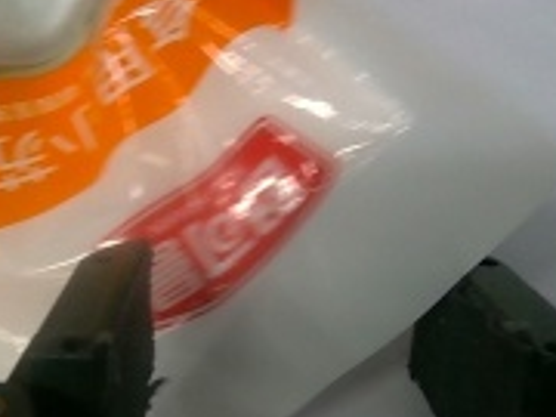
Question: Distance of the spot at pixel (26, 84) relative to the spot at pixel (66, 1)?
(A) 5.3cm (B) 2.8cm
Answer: B

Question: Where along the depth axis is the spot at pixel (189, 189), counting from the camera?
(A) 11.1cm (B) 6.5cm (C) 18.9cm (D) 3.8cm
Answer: A

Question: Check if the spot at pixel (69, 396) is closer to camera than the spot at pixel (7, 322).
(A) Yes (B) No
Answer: A

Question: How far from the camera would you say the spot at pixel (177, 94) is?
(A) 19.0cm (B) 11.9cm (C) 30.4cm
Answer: B

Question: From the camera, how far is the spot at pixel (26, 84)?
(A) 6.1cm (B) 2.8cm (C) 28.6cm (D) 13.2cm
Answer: D

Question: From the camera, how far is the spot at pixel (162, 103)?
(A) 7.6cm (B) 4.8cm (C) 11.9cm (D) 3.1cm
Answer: C

